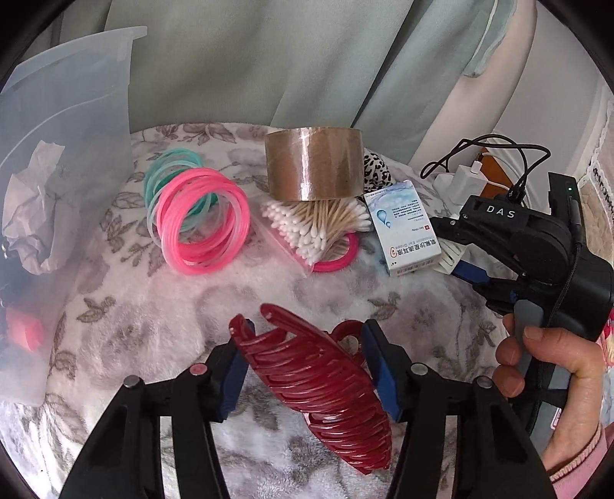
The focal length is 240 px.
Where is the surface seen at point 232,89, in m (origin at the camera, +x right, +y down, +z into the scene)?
(-0.094, -0.223, 0.230)

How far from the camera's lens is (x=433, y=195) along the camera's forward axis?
1.007ft

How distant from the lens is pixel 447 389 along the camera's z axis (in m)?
0.064

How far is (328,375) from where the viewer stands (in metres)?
0.091

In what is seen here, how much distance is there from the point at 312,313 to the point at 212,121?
285 mm

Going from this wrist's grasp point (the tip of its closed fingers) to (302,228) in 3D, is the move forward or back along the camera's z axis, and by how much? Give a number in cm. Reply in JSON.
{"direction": "forward", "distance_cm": 3.2}

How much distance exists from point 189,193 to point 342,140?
0.113 meters

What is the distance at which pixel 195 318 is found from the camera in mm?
132

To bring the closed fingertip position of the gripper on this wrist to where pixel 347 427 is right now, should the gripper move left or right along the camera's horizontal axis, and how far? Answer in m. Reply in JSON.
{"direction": "right", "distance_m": 0.019}

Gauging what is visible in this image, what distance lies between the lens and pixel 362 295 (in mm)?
170

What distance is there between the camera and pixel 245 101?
248 mm

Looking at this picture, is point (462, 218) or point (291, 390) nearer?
point (291, 390)

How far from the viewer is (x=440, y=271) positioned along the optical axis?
0.649ft

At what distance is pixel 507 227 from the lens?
4.17 inches

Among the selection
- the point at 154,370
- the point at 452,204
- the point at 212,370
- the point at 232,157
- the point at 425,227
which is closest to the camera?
the point at 212,370

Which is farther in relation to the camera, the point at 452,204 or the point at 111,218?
the point at 452,204

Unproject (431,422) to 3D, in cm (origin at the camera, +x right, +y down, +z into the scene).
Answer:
(3.6, 4.5, 4.9)

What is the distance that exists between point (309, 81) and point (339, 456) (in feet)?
1.130

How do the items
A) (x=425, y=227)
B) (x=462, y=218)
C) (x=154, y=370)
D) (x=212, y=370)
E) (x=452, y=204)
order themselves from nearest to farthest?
(x=212, y=370)
(x=154, y=370)
(x=462, y=218)
(x=425, y=227)
(x=452, y=204)

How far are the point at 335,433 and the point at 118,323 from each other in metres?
0.143

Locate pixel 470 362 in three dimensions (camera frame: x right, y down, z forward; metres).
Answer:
(0.140, 0.084, 0.153)

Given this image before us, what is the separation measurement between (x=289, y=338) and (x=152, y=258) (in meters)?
0.123

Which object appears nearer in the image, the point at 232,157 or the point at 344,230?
the point at 344,230

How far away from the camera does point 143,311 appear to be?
0.123 m

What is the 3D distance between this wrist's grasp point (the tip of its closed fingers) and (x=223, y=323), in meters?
0.050

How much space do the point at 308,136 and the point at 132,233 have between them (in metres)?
0.157

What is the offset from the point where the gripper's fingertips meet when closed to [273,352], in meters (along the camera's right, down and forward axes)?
(-0.013, 0.001, -0.040)
